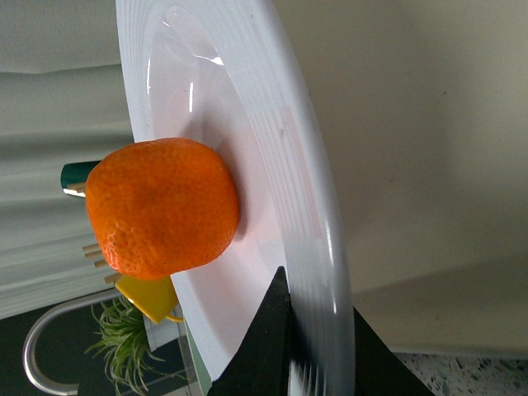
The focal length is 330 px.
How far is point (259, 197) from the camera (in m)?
0.143
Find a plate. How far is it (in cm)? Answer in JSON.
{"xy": [211, 74], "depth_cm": 14.3}
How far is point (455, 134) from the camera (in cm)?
7.3
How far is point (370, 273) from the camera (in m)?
0.115
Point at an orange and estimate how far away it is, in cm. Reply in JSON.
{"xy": [162, 200], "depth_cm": 13.3}
